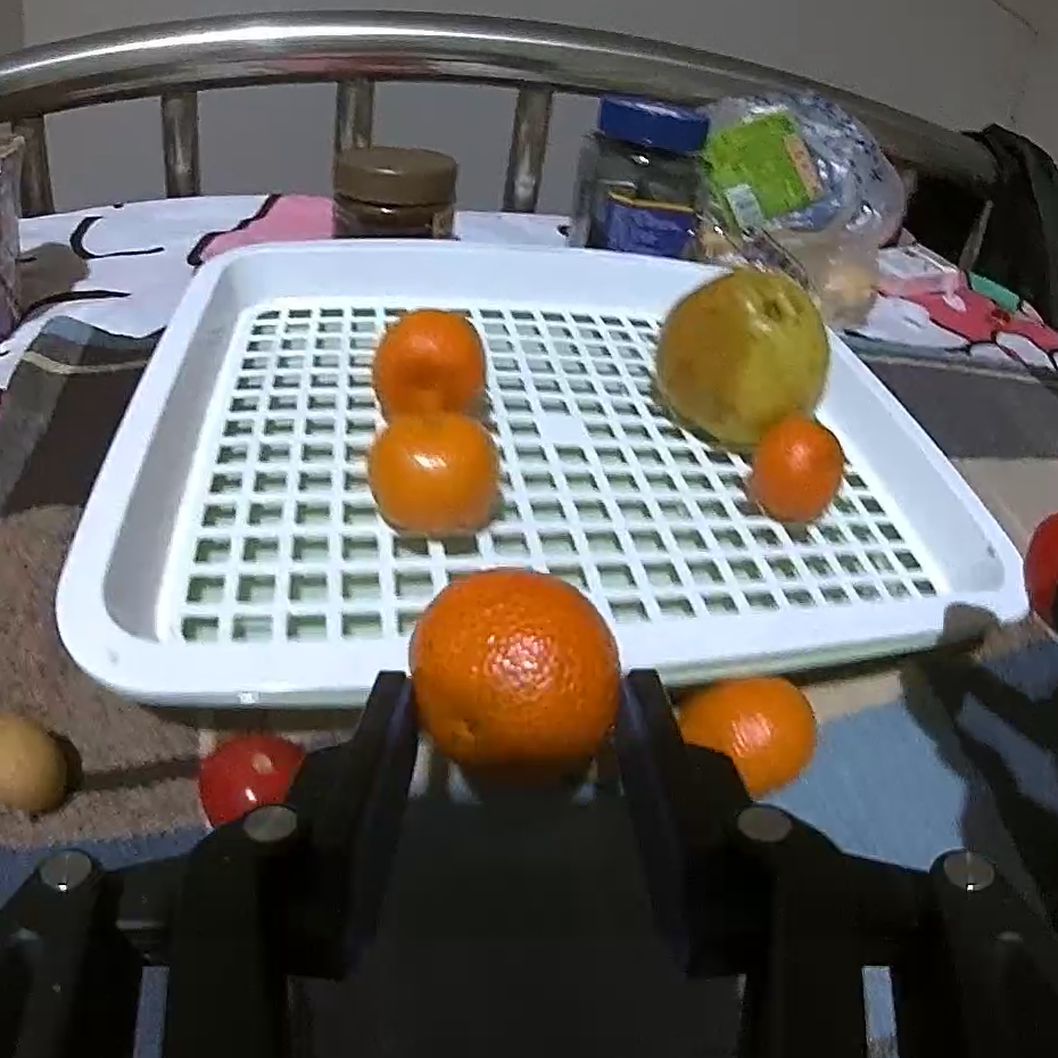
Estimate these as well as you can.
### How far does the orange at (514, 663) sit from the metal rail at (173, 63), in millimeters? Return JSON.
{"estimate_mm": 531}

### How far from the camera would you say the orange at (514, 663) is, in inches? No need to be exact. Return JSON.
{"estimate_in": 4}

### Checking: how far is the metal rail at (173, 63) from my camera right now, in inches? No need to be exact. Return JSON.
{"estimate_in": 16}

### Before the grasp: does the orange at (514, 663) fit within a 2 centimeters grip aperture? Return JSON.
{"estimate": false}

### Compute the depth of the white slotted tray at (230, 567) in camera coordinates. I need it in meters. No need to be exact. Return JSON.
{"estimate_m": 0.20}

